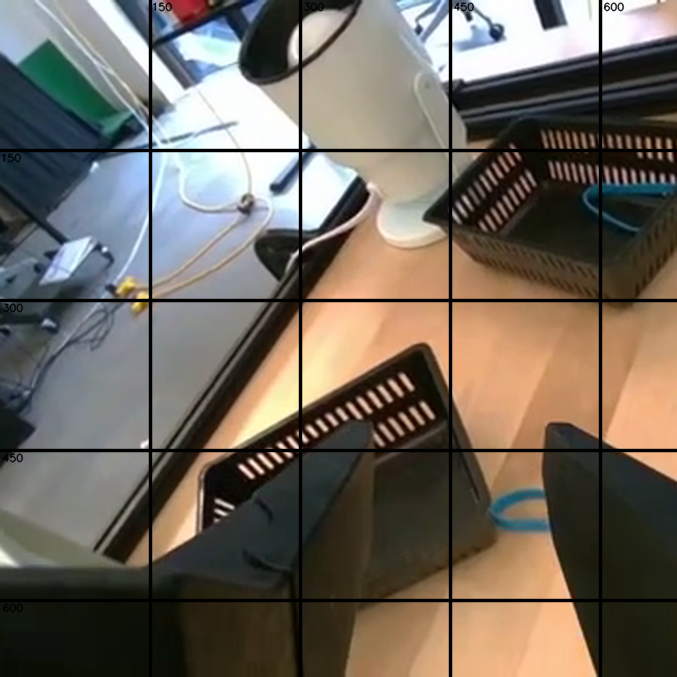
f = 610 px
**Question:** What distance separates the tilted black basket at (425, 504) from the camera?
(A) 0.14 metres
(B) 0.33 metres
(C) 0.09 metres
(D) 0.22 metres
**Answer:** (B) 0.33 metres

